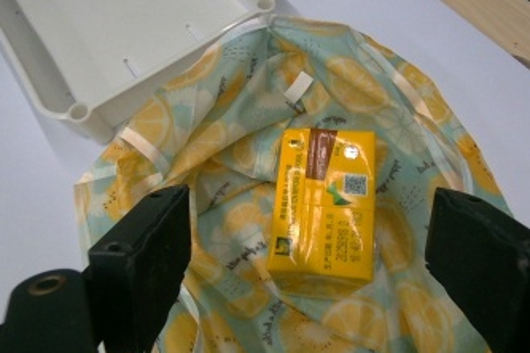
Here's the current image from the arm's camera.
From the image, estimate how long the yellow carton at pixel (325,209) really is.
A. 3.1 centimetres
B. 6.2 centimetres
B.
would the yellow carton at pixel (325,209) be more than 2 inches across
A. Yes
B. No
B.
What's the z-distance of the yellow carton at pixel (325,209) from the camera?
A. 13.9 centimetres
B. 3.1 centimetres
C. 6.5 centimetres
A.
